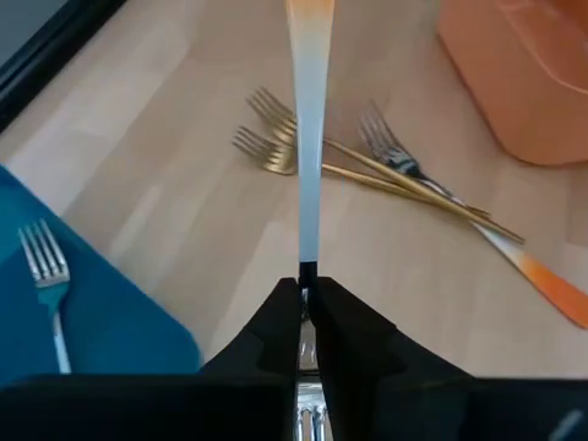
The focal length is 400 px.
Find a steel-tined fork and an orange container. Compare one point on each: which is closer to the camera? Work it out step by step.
Steel-tined fork: pixel (49, 270), depth ≈ 25.9 cm
Orange container: pixel (553, 56), depth ≈ 33.6 cm
Comparison: 25.9 < 33.6
Answer: steel-tined fork
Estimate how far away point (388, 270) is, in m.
0.255
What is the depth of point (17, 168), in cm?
31.1
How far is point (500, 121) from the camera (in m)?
0.289
